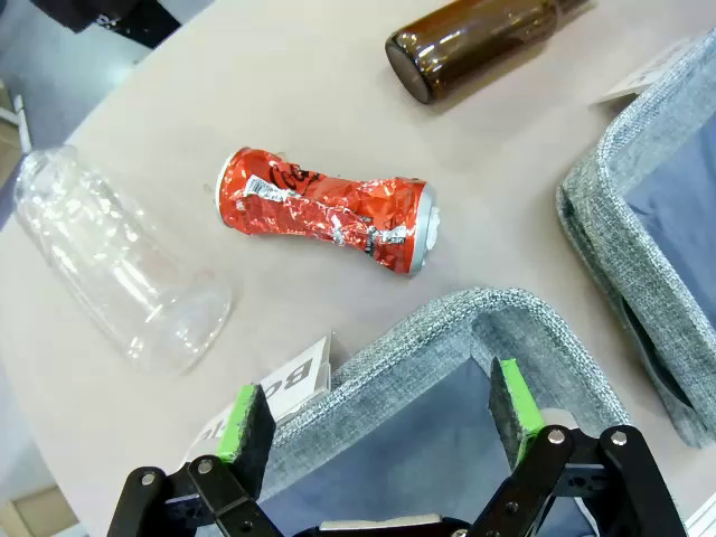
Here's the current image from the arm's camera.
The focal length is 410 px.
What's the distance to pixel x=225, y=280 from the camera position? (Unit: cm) 27.0
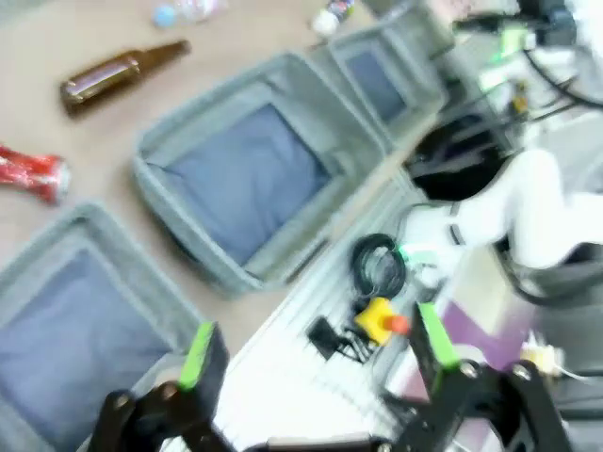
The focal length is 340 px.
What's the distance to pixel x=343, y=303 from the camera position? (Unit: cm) 72.0
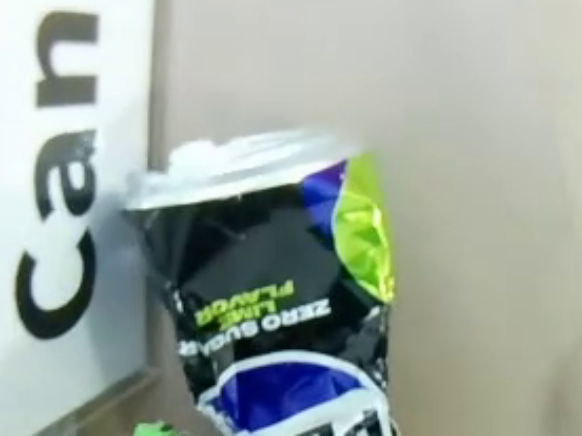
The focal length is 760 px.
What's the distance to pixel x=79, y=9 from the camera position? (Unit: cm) 15.7
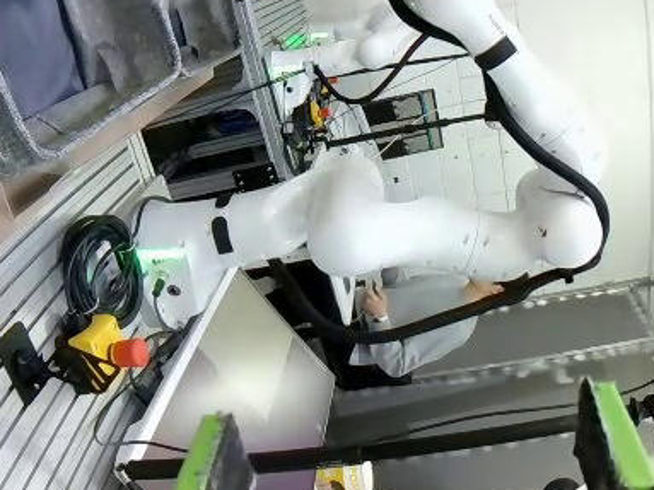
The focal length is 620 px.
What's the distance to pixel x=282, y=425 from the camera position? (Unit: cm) 113.0
